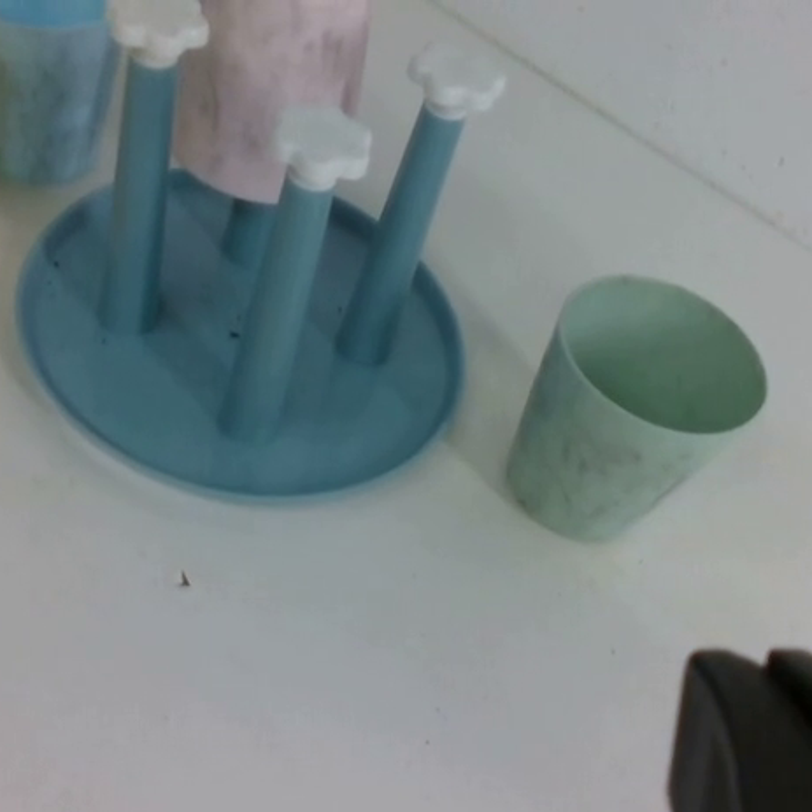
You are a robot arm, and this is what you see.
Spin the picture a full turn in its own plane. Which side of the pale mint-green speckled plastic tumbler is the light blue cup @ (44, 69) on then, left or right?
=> Left
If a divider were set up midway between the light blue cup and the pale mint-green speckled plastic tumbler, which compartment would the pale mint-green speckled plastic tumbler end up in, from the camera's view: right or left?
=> Right
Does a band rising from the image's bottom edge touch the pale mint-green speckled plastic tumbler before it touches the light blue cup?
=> Yes
